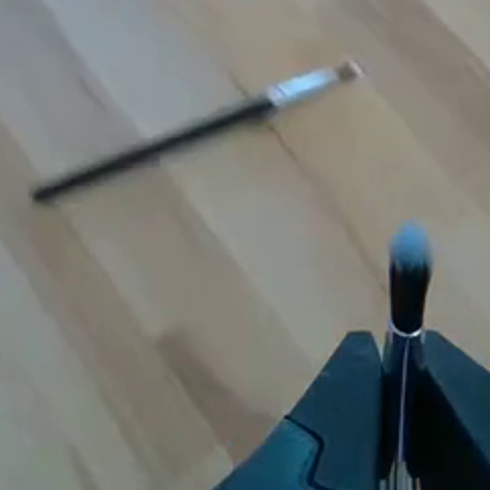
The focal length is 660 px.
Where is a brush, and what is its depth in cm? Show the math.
Location: (294, 90)
Opposite edges: (36, 202), (356, 64)
Apparent span = √((356 − 36)² + (202 − 64)²) = 348 px
Actual span ≈ 14.5 cm
Distance = focal length × actual span ÷ apparent span = 660 × 14.5 ÷ 348 = 27.5 cm
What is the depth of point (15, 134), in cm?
27.9
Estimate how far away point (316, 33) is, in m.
0.288
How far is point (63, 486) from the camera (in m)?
0.237
